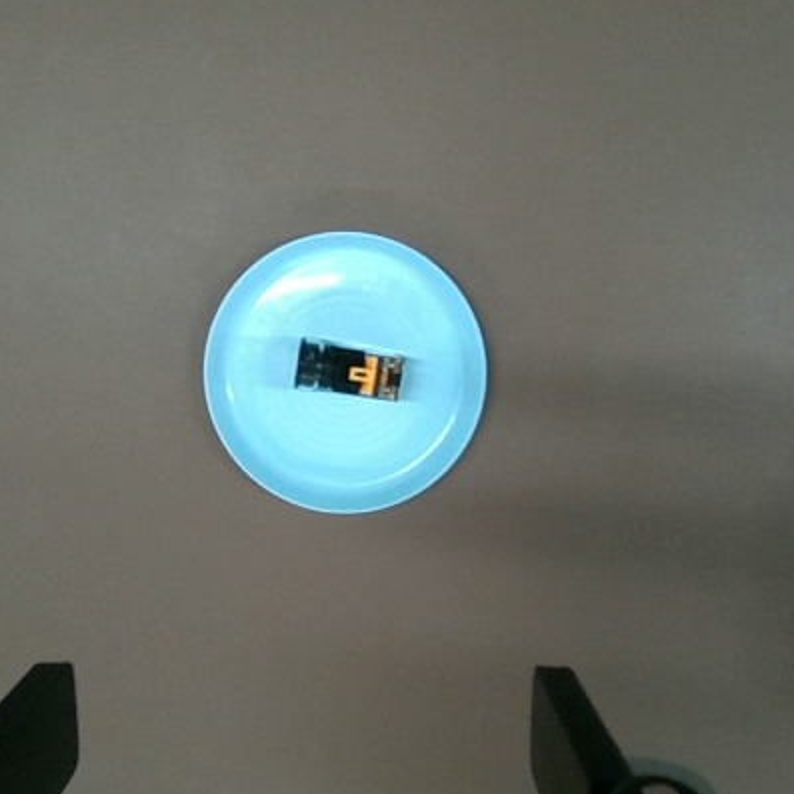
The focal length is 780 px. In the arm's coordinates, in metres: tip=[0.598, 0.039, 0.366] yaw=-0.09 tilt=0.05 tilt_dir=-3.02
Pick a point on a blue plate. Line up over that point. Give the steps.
Blue plate: at (335, 453)
Spot straight below the gripper: (367, 453)
Error right in the picture ≈ -0.022 m
Error up in the picture ≈ 0.001 m
Picture right, in the arm's axes = (cos(yaw), sin(yaw)) = (cos(-0.09), sin(-0.09)) = (0.996, -0.090)
Picture up, in the arm's axes = (-sin(yaw), cos(yaw)) = (0.090, 0.996)
Move = error right × picture right + error up × picture up = -0.022 × (0.996, -0.090) + 0.001 × (0.090, 0.996) = (-0.022, 0.003) m
New position = tip + move = (0.598, 0.039) + (-0.022, 0.003) = (0.576, 0.042) m
Distance to move = √((-0.022)² + 0.003²) = 0.022 m
Already lined up (within 0.02 m)? 0.022 ≥ 0.02, so no
